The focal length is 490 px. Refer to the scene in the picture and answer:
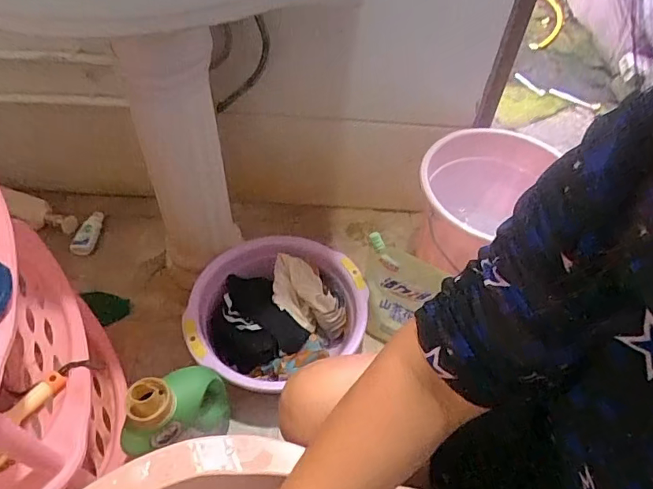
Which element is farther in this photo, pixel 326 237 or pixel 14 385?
pixel 326 237

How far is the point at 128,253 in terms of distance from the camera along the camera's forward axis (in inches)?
44.36

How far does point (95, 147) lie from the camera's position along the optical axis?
3.773ft

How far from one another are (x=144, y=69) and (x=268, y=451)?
50.9 cm

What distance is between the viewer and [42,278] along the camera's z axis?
0.75 m

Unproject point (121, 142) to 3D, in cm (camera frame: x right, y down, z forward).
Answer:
(-48.5, -24.1, 114.7)

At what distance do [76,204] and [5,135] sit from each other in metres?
0.25

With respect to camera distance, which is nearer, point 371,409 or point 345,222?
point 371,409

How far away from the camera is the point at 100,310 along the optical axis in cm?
103.1

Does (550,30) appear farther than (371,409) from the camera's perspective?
Yes

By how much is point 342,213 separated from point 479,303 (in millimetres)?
927

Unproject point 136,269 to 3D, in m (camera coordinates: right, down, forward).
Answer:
(-0.432, 0.056, 1.104)

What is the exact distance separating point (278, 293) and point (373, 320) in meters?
0.21

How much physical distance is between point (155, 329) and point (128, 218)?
0.32 meters

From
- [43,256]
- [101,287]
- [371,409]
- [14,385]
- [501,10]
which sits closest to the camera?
[371,409]

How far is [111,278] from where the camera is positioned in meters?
1.08

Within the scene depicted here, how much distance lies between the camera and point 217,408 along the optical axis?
2.719 ft

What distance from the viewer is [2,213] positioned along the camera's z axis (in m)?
0.57

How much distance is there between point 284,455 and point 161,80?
0.53 m

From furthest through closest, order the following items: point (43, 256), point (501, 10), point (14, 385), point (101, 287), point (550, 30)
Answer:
1. point (550, 30)
2. point (101, 287)
3. point (501, 10)
4. point (43, 256)
5. point (14, 385)

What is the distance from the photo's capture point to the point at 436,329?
1.182 ft

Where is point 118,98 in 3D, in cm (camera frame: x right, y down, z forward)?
(-43.6, -30.6, 102.1)

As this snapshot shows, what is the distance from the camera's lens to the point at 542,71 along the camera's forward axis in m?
1.97
